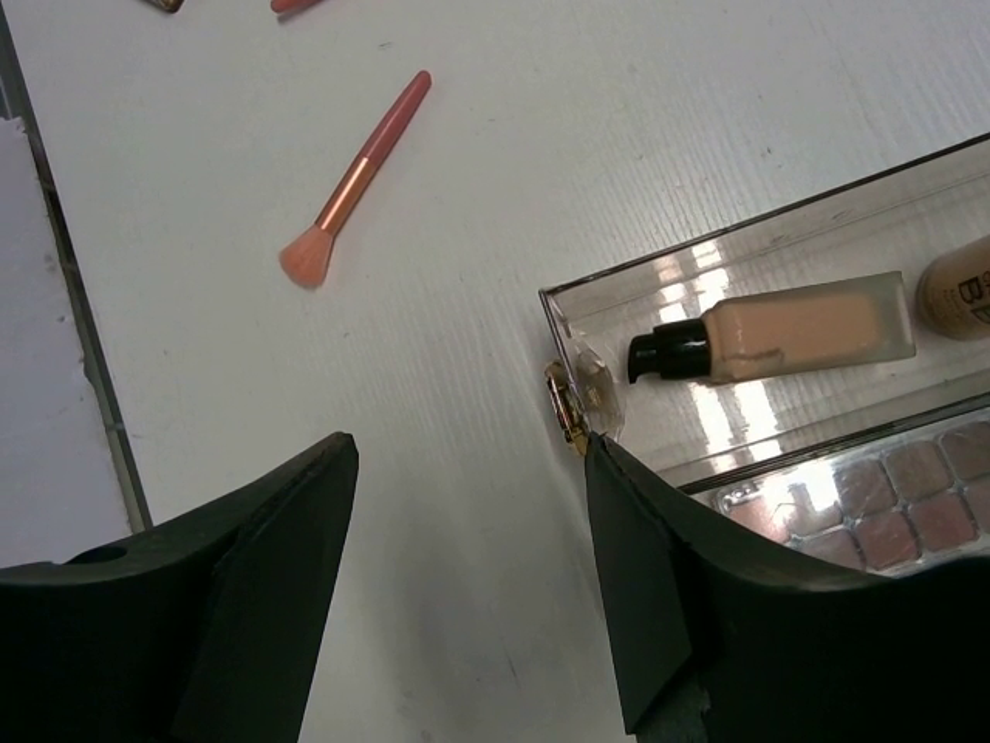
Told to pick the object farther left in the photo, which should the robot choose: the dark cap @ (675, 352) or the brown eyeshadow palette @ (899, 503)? the dark cap
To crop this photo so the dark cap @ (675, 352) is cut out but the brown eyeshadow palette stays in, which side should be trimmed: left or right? left
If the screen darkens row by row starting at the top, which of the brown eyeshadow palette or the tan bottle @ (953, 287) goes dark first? the tan bottle
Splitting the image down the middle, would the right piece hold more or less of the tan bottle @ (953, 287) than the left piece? more
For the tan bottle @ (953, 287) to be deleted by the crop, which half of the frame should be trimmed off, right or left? right
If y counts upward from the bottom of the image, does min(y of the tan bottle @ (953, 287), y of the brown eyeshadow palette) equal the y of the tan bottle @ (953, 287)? no
